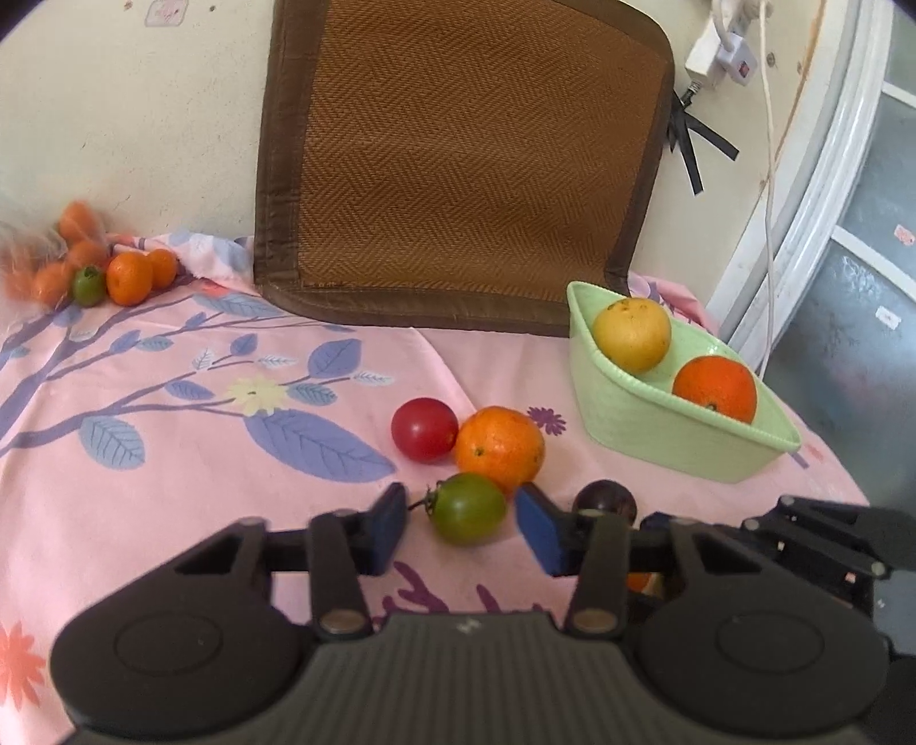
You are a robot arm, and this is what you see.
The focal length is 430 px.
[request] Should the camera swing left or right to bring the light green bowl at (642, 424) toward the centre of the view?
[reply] Right
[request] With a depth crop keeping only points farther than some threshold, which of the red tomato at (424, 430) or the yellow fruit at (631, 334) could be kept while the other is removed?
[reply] The yellow fruit
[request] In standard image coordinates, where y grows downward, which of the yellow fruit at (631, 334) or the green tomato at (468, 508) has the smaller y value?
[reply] The yellow fruit
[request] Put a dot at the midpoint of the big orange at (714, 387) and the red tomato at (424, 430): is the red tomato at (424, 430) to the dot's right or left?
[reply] Left
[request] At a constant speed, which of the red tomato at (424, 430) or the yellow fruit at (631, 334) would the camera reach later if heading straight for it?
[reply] The yellow fruit
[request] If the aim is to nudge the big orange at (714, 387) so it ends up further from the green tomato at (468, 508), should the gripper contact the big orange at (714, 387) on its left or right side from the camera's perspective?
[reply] Left
